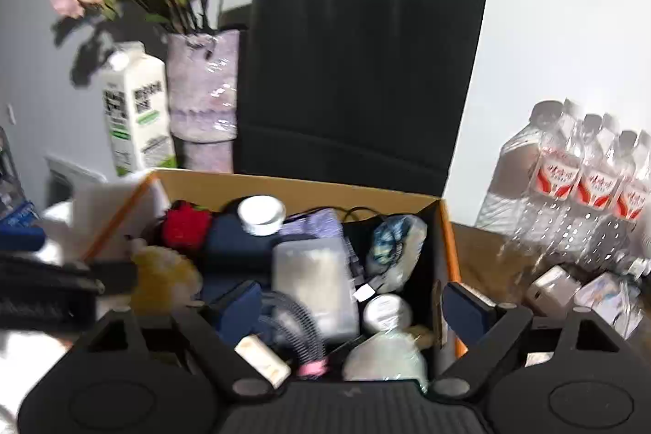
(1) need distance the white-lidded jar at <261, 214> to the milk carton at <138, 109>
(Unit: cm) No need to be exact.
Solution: Around 25 centimeters
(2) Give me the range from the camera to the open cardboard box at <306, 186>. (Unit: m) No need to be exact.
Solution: Around 0.34 meters
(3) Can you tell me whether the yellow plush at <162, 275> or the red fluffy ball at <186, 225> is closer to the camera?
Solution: The yellow plush
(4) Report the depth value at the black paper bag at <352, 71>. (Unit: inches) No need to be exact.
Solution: Around 13 inches
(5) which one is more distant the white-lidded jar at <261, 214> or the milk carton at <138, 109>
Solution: The milk carton
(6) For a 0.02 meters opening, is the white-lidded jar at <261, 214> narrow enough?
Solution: Nope
